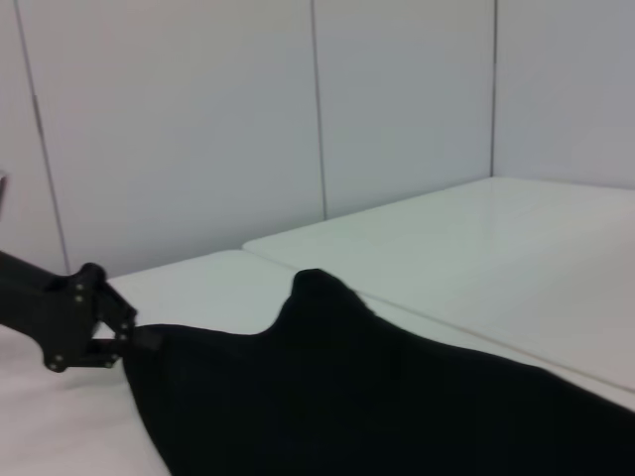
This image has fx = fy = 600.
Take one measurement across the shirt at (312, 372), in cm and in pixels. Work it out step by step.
True size ≈ 32.0 cm
Opposite edges: (125, 372), (550, 372)
Size in pixels = 550 - 125 = 425 px
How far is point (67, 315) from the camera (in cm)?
44.5
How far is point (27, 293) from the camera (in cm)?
43.5
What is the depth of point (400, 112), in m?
0.99
